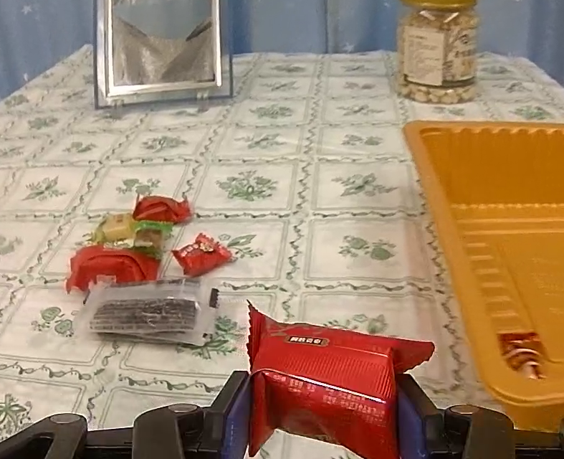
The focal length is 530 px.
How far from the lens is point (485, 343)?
210 millimetres

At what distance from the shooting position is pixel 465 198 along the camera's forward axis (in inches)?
16.20

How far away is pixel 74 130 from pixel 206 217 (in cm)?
27.5

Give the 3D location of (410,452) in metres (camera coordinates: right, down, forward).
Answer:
(0.026, 0.045, 0.100)

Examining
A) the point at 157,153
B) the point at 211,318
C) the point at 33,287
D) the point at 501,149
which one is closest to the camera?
the point at 211,318

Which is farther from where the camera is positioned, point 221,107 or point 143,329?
point 221,107

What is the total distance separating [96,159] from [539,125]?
0.417 metres

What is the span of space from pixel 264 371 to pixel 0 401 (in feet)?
0.742

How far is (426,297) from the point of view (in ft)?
1.083

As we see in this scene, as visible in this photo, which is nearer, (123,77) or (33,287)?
(33,287)

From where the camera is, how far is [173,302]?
0.311 meters

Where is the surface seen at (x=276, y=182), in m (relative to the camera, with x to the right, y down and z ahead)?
(-0.005, -0.040, 0.461)

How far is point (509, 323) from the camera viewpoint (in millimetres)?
302

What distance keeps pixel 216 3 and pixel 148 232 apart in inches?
13.46

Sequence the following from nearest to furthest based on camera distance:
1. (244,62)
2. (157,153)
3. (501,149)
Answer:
(501,149), (157,153), (244,62)

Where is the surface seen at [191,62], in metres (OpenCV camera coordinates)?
(-0.109, -0.198, 0.614)

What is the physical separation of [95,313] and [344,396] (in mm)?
228

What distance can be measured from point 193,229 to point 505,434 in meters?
0.352

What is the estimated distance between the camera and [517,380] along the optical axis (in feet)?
0.628

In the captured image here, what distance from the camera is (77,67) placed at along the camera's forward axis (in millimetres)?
806

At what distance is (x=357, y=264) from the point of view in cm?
36.4

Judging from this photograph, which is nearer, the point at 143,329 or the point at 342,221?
the point at 143,329

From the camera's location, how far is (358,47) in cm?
84.6
